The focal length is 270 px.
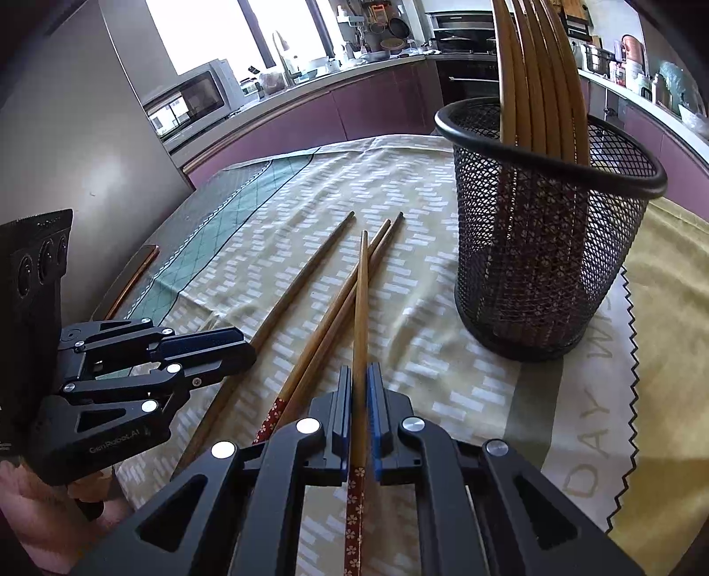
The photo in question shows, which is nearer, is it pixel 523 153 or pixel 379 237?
pixel 523 153

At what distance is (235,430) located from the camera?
0.13 meters

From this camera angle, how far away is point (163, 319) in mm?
212

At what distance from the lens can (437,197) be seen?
0.20 metres

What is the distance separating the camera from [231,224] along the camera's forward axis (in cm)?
27.7

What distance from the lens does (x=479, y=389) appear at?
0.11 meters

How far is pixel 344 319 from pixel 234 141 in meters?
0.79

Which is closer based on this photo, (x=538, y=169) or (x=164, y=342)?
(x=538, y=169)

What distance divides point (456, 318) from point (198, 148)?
0.78 metres

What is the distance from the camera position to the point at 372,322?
0.15 metres

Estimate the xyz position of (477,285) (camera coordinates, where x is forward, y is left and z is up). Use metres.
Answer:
(0.109, -0.052, 0.009)

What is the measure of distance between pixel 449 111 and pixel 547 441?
0.458ft

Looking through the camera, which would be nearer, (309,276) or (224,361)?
(224,361)

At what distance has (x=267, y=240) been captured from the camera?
0.756 feet

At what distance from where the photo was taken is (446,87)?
1583 mm

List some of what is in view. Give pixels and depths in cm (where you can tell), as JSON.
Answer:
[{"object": "patterned tablecloth", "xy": [275, 213], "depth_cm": 25.9}, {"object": "black mesh holder", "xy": [550, 248]}]

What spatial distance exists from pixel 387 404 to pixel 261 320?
0.371ft

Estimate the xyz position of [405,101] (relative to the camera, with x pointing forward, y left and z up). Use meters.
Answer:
(1.459, -0.338, 1.409)
